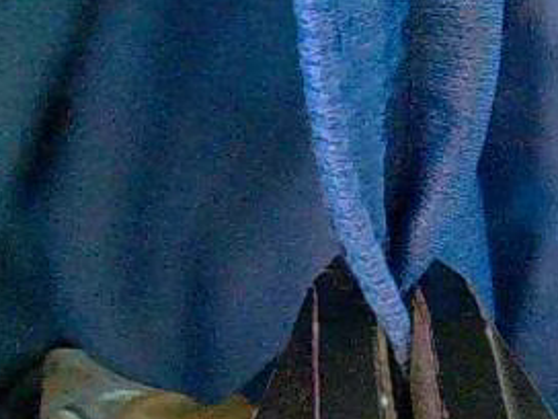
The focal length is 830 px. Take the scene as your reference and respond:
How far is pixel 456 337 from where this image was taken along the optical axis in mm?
83

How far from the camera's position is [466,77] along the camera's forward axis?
96 millimetres

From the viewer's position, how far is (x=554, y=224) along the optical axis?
4.72 inches

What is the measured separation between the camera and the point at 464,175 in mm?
96

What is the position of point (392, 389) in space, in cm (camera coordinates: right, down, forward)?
(1.1, 1.8, 8.2)

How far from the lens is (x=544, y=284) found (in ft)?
0.40

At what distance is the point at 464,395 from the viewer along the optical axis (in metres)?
0.08

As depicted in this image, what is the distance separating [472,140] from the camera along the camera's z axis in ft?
0.32

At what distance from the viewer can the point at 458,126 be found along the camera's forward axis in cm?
9.6

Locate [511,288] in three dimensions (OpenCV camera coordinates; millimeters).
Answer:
(35, 12, 122)

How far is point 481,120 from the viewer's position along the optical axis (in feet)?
0.32
